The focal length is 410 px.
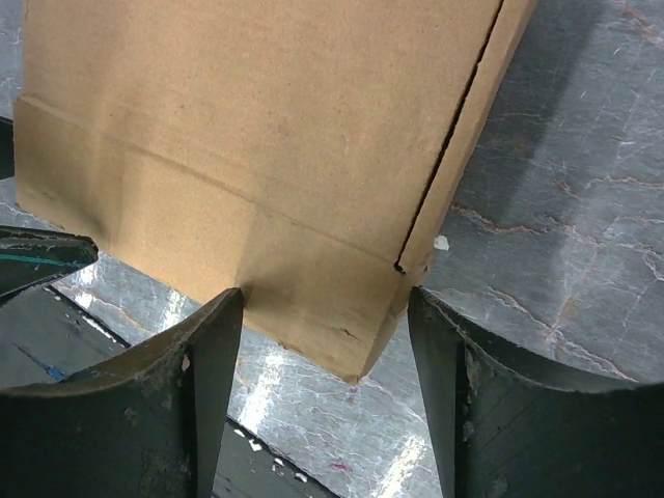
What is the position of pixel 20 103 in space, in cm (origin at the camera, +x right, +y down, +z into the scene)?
(-13.2, -6.2, 17.0)

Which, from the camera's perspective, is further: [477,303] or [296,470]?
[296,470]

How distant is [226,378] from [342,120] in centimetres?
8.6

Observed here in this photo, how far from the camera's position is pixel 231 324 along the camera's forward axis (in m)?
0.133

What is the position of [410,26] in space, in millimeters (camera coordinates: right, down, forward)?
(21, -60, 108)

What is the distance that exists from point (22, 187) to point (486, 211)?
20.4 cm

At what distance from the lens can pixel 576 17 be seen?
0.135m

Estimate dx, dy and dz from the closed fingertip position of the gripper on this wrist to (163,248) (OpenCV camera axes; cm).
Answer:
(-6.4, -1.9, 1.1)

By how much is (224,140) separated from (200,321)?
0.204ft

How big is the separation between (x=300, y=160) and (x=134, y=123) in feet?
0.230

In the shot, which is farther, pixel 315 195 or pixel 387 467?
pixel 387 467

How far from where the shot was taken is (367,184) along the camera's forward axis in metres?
0.121

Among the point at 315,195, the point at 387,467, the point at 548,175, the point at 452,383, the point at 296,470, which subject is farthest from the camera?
the point at 296,470

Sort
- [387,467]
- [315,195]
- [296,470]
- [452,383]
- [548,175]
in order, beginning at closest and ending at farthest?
[452,383] < [315,195] < [548,175] < [387,467] < [296,470]

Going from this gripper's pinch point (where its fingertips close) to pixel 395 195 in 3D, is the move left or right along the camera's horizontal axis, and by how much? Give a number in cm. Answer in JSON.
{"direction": "right", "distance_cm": 2.1}

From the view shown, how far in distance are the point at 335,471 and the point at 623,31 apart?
227mm

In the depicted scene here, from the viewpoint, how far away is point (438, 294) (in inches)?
6.83

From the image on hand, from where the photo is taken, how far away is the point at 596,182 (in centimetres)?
14.3

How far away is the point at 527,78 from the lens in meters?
0.144

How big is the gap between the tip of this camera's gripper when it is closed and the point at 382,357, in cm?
5.8

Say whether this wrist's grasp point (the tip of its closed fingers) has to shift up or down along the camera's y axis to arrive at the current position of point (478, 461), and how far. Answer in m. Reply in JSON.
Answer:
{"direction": "down", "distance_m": 0.025}

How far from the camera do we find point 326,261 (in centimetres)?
13.2

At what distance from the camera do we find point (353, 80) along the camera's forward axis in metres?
0.116

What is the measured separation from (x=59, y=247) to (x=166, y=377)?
0.344 ft

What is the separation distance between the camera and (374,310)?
0.130m

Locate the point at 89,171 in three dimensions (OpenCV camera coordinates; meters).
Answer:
(-0.099, -0.032, 0.165)

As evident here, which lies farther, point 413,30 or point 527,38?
point 527,38
